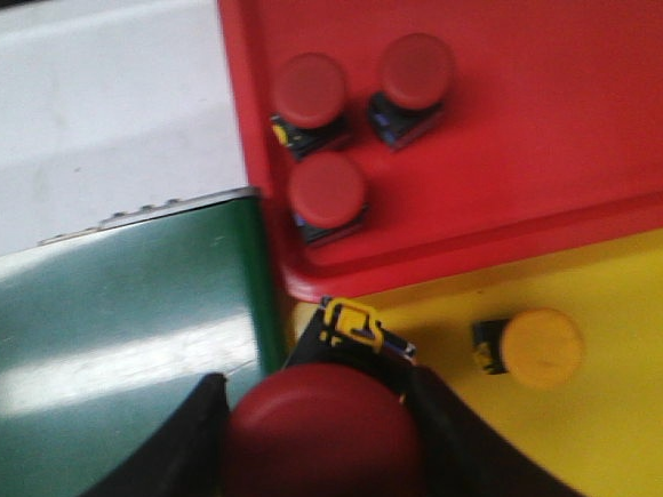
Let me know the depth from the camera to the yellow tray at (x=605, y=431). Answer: 0.329 meters.
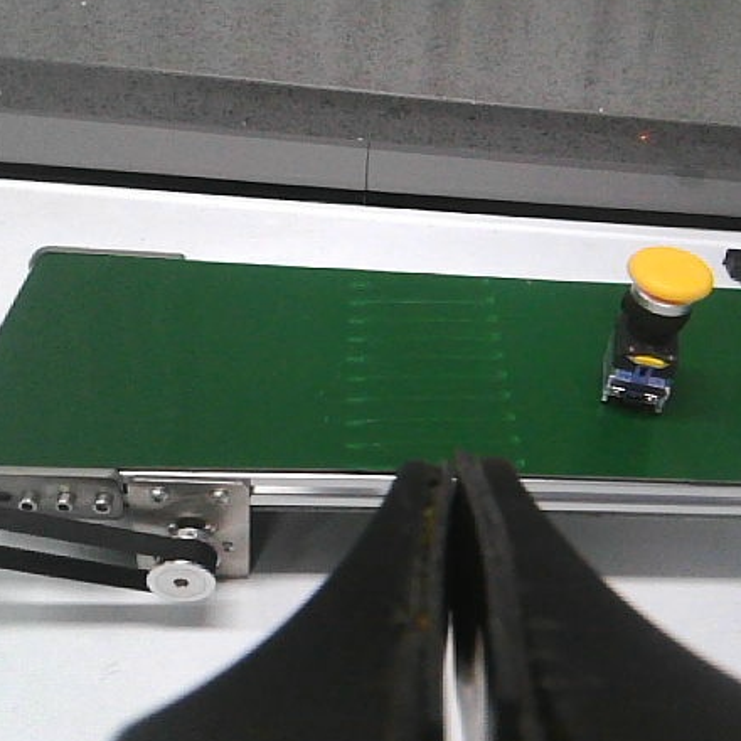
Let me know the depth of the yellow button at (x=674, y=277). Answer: 0.367 meters.
